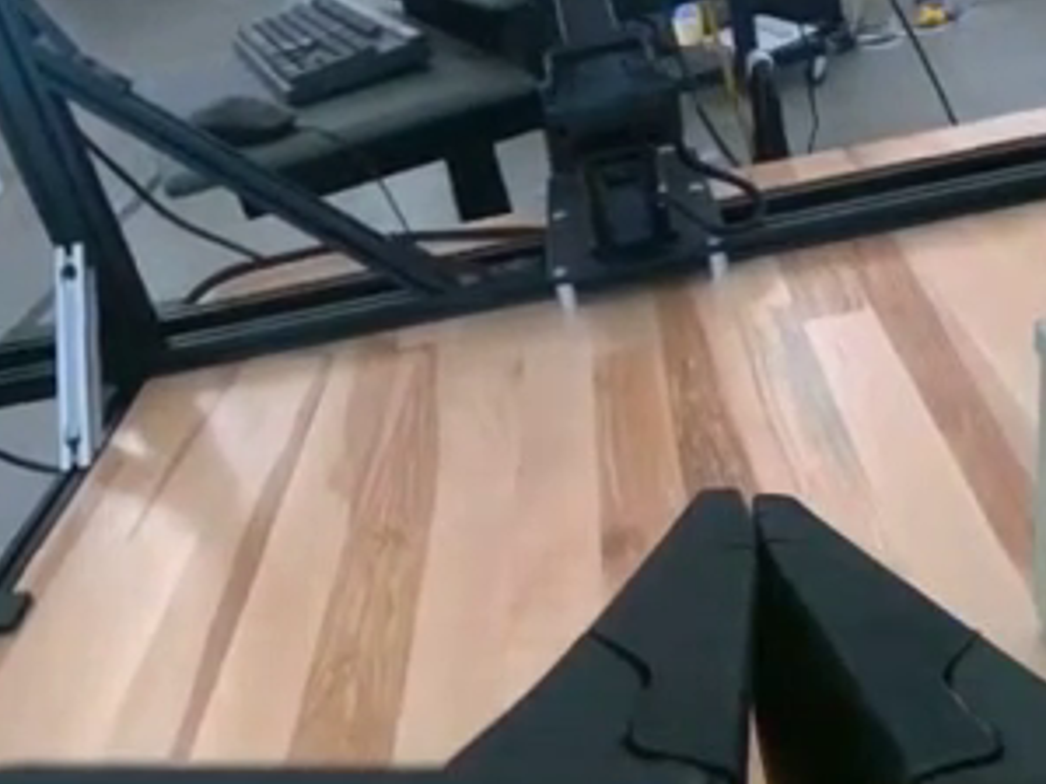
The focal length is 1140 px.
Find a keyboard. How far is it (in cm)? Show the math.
Location: (327, 47)
Edges: (256, 73), (401, 21)
Size in pixels = √((401 − 256)² + (73 − 21)²) = 154 px
Real size ≈ 15.5 cm
Distance = focal length × real size / size in pixels = 1140 × 15.5 / 154 = 114.7 cm
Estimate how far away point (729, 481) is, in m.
0.557
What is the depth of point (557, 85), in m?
0.730
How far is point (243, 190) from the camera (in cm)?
72.9
